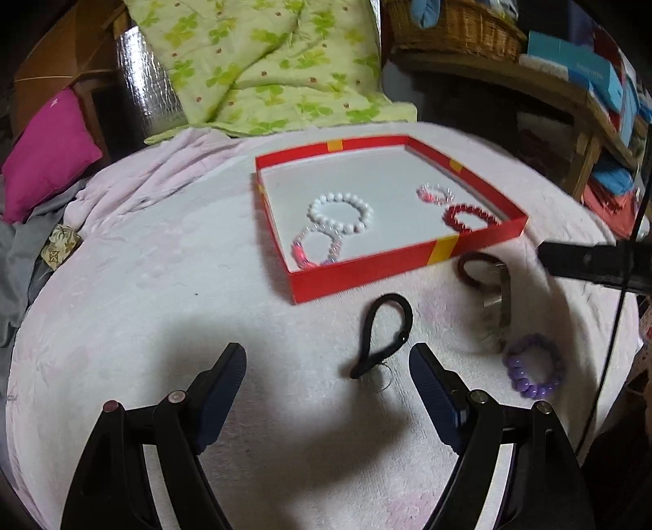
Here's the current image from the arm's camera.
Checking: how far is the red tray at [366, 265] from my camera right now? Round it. The depth is 17 centimetres.
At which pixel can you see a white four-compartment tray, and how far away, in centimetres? This photo doesn't show any white four-compartment tray.
